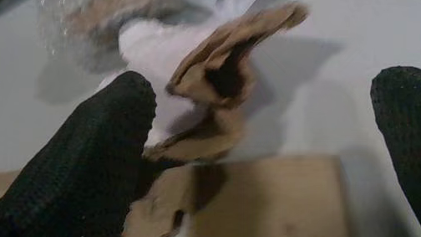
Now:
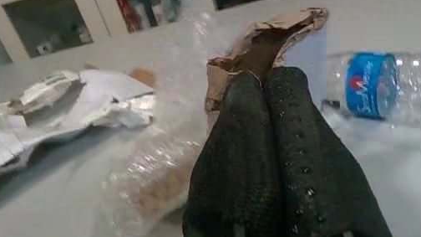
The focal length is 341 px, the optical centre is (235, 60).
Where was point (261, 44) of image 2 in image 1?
moved
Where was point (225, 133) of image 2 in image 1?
on the gripper
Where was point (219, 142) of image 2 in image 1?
on the gripper
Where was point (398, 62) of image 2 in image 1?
out of view
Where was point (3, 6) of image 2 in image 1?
out of view
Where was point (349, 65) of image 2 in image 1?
out of view
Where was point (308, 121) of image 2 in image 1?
on the gripper
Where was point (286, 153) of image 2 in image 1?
on the gripper
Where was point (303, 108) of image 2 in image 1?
on the gripper
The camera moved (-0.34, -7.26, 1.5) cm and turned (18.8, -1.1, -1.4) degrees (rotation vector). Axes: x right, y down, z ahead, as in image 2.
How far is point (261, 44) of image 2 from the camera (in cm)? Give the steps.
In image 1: it moved, so can't triangulate
Estimated depth ≈ 11.7 cm
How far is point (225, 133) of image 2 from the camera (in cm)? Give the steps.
In image 1: it moves with the camera, so can't triangulate
Estimated depth ≈ 6.9 cm
